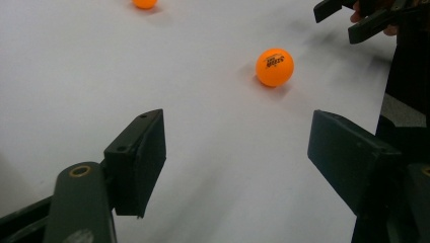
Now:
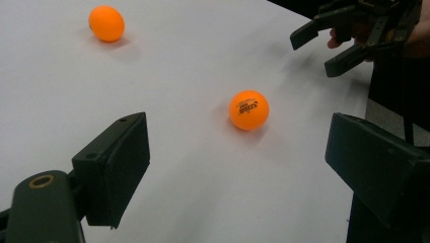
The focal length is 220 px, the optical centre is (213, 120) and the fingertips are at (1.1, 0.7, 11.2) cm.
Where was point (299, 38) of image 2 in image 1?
[323, 10]
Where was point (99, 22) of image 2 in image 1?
out of view
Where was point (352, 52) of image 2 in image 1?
[377, 16]
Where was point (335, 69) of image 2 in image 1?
[358, 35]
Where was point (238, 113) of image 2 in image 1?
[265, 66]
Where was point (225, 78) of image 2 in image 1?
[251, 44]
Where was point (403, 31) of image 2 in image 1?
out of view
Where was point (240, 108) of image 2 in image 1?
[268, 62]
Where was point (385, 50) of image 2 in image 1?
[411, 13]
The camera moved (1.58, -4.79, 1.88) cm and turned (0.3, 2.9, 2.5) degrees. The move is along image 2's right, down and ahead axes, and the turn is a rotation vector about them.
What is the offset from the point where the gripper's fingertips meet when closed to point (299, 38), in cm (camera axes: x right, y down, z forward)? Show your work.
In image 1: (323, 10)
Lens distortion: small
Without the rotation = (323, 10) rotated by (-0.3, -2.9, -2.5) degrees = (304, 10)
Shift in y = 10 - 38 = -28 px
Pixels from centre = 10 - 120 = -110 px
Depth = (focal length * move down - pixels from centre * move ahead) / shift = (220 * (-4.79) - (-110) * 1.88) / (-28) = (-1053.8 - (-206.8)) / (-28) = -847 / (-28) = 30.2 cm
Right of the camera = (x - centre x) * depth / focal length = (299 - 213) * 30.2 / 220 = 11.8 cm
Down from the camera = (y - centre y) * depth / focal length = (38 - 120) * 30.2 / 220 = -11.3 cm
Offset = (right, down, depth) - fingertips = (11.8, -11.3, 30.2) - (1.1, 0.7, 11.2) = (10.7, -12.0, 19.0) cm
If I closed now, would that point be between the fingertips? no
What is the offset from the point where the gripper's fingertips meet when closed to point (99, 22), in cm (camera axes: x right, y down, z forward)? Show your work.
In image 1: out of view, so can't triangulate
Depth ~ 25.6 cm
Right of the camera ~ -13.4 cm
Down from the camera ~ -11.6 cm
Offset = (right, down, depth) - fingertips = (-13.4, -11.6, 25.6) - (1.1, 0.7, 11.2) = (-14.5, -12.3, 14.4) cm
If I closed now, would that point be between the fingertips? no
